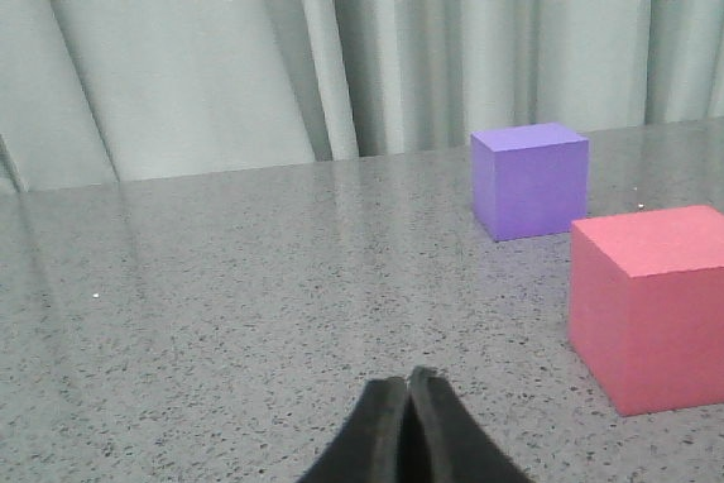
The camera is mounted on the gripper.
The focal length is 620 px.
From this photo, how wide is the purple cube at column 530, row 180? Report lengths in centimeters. 8.3 cm
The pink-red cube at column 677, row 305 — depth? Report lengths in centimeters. 21.7 cm
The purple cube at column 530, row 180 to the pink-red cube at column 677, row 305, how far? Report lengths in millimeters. 184 mm
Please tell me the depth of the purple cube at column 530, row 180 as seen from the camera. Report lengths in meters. 0.387 m
